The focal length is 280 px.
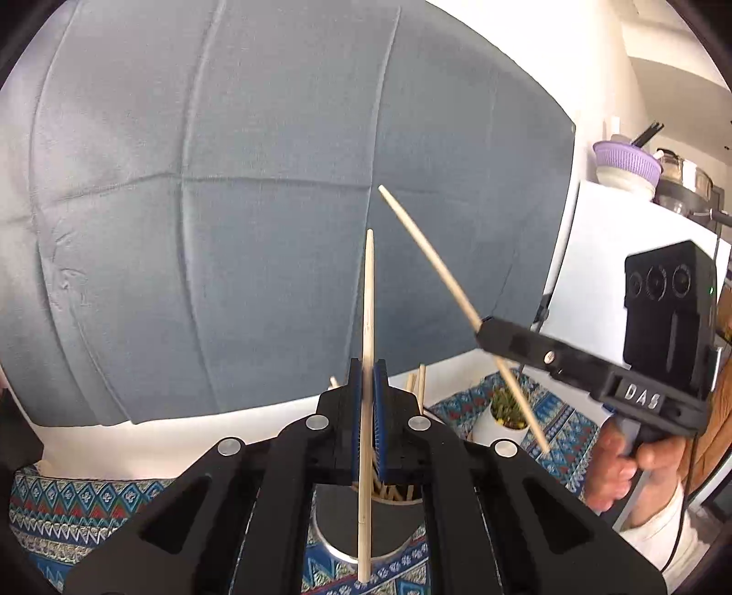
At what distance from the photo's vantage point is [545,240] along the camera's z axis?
22.88 inches

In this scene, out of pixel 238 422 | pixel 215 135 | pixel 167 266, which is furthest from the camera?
pixel 238 422

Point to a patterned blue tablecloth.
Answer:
(69, 517)

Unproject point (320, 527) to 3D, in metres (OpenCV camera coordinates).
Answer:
(-0.044, 0.226, 0.208)

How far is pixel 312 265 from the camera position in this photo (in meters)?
0.317

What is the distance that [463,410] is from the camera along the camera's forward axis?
43.3 centimetres

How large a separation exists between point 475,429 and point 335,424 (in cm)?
36.2

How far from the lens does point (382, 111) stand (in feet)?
0.904

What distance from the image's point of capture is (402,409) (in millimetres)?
87

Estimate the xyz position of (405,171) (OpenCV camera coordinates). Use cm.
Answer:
(4.9, -15.8, 32.3)

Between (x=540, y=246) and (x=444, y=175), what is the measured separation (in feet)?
1.264

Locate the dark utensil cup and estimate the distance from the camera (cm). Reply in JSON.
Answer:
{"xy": [334, 517], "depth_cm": 17.3}

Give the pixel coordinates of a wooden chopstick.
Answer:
(368, 293)

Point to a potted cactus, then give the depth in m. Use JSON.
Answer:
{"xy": [499, 412], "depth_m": 0.325}

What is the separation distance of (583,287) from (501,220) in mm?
418

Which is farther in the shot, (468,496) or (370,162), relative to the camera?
(370,162)

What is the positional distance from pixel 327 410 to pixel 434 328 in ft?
1.360

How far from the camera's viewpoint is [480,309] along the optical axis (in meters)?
0.534

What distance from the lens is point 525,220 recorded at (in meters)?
0.501

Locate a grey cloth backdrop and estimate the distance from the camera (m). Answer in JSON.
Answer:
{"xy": [229, 206], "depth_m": 0.244}

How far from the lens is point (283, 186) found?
0.264m

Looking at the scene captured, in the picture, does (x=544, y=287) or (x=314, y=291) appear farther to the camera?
(x=544, y=287)
